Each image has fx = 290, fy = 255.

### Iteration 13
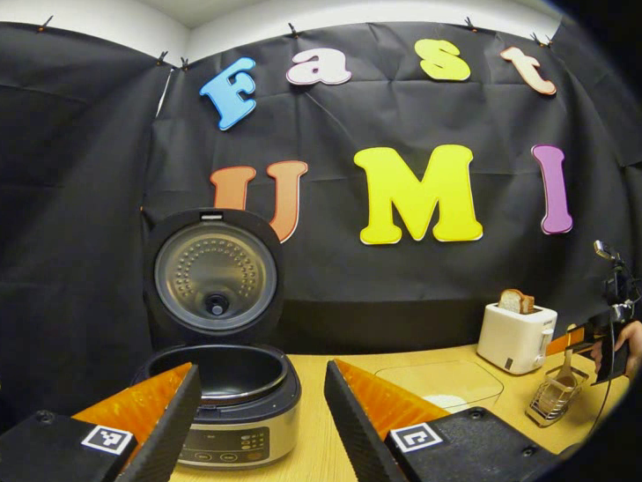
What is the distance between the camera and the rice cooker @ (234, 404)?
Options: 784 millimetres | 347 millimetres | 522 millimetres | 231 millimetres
231 millimetres

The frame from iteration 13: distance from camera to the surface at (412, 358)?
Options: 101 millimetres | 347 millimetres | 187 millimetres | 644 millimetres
644 millimetres


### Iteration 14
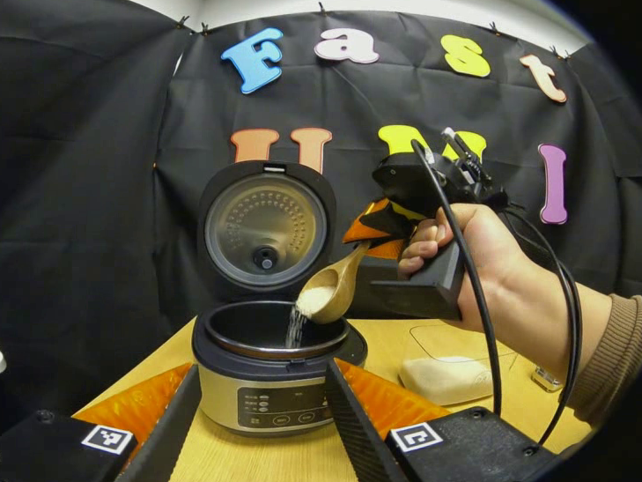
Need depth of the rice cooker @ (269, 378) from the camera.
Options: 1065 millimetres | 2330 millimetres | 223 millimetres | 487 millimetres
223 millimetres


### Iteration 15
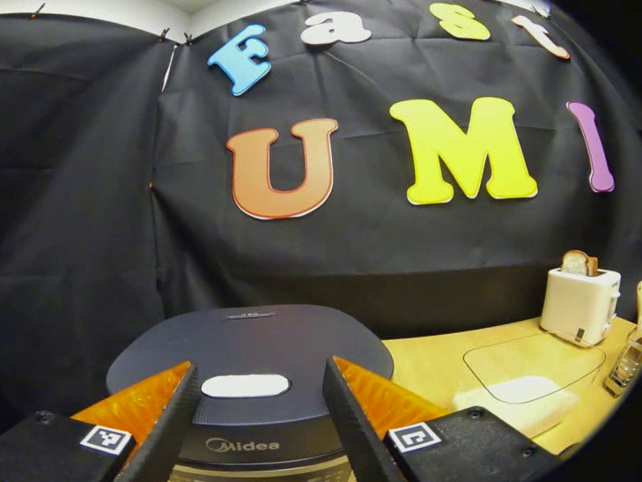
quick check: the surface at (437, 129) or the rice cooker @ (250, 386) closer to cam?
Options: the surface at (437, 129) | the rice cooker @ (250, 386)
the rice cooker @ (250, 386)

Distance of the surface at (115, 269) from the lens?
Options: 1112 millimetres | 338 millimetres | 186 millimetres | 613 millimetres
613 millimetres

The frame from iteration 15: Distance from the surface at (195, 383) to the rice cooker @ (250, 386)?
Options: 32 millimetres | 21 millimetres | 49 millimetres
32 millimetres

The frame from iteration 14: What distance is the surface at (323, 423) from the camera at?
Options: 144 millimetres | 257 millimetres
257 millimetres

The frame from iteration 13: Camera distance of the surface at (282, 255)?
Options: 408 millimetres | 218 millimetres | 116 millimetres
408 millimetres

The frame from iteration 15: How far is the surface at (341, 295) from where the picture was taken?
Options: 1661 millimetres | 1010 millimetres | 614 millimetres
614 millimetres

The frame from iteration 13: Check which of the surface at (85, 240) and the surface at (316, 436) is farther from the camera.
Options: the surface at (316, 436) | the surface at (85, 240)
the surface at (85, 240)

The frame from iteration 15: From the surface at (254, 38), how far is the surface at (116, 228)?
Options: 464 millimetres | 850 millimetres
850 millimetres

